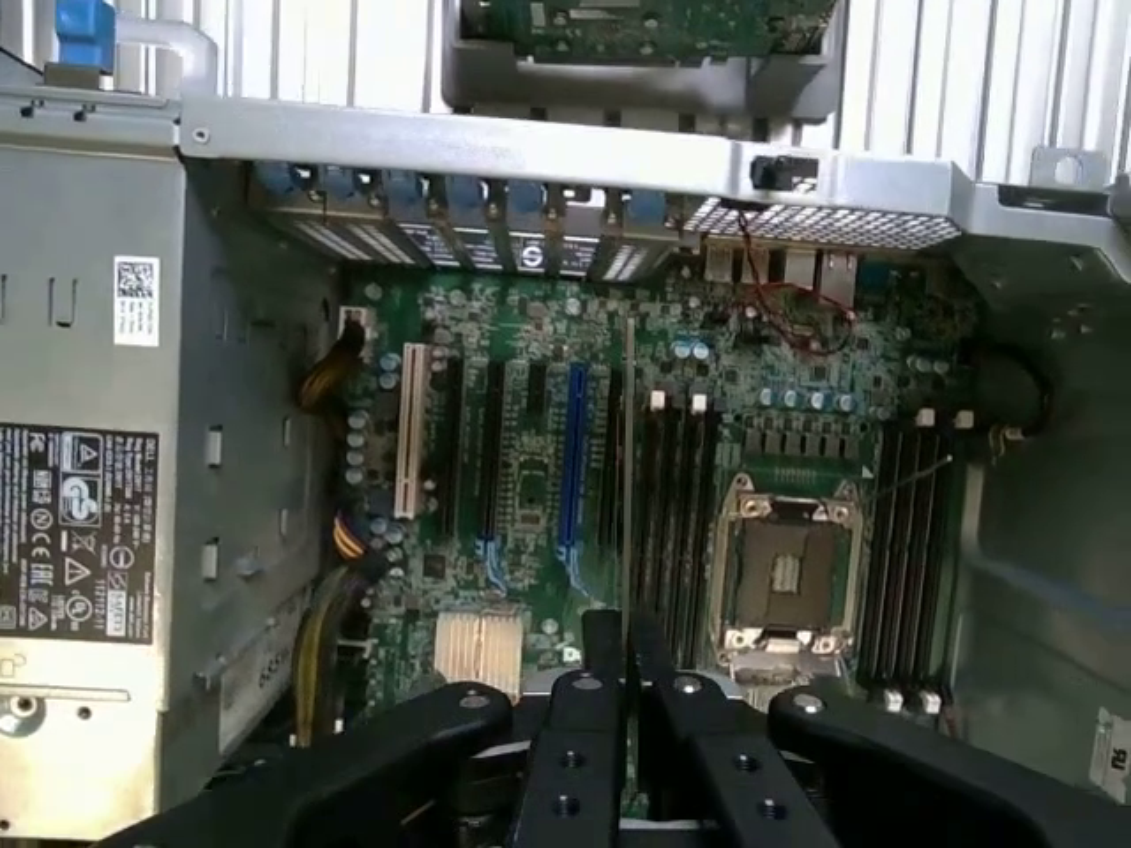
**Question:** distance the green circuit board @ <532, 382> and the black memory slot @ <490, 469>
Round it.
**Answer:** 2in

